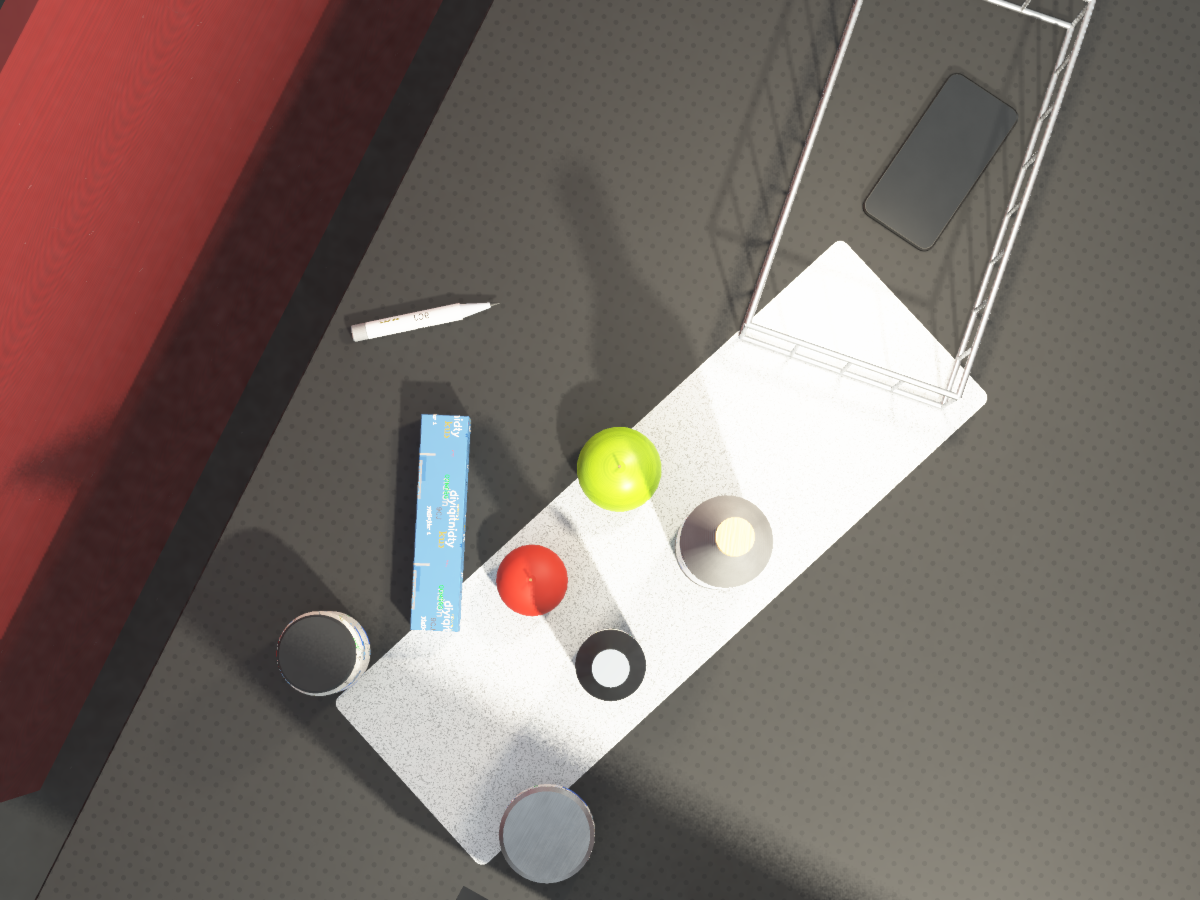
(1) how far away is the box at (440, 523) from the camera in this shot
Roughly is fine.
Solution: 6 ft
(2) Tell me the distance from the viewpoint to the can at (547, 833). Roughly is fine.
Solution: 6 ft
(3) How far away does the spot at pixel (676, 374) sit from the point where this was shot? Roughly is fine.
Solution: 7 ft
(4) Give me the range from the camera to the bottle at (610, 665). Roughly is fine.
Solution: 6 ft
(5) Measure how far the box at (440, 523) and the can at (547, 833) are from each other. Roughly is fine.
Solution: 1 ft
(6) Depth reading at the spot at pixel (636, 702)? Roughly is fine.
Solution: 7 ft
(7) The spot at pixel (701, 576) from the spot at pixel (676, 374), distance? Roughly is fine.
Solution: 1 ft
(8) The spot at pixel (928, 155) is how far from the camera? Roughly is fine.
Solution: 7 ft
